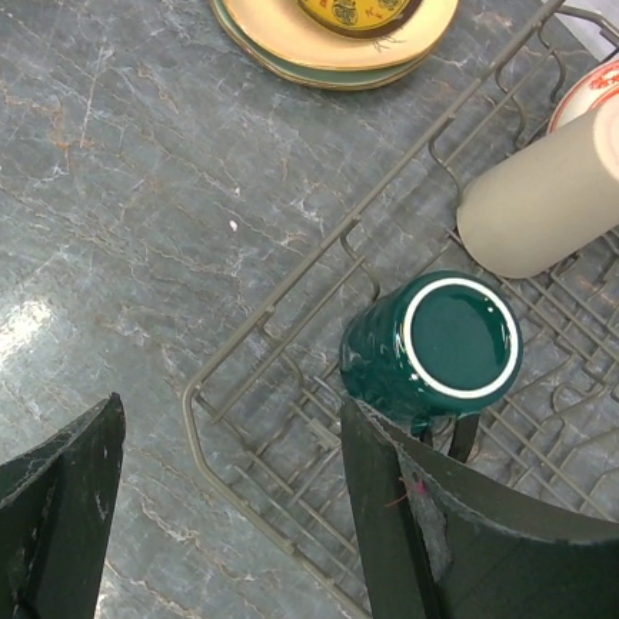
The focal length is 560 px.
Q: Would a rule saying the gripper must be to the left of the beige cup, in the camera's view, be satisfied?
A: yes
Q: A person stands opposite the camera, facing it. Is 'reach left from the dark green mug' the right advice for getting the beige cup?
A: yes
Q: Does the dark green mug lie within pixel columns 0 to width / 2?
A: no
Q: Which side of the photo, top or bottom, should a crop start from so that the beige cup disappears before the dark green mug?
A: top
